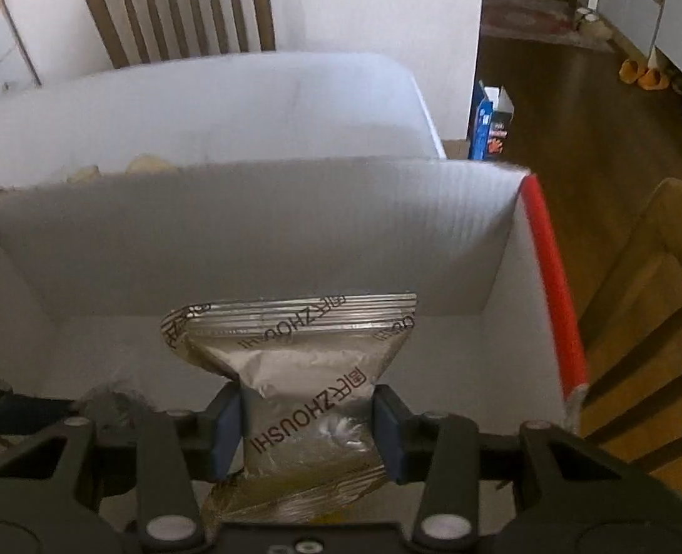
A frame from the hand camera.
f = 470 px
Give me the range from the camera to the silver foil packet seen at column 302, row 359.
13.7 cm.
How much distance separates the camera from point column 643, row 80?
173.3 cm.
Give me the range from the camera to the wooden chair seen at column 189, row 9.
95.9 cm.
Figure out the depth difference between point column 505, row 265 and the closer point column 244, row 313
6.2 cm.
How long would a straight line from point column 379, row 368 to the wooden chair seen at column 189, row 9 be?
113.0 cm.
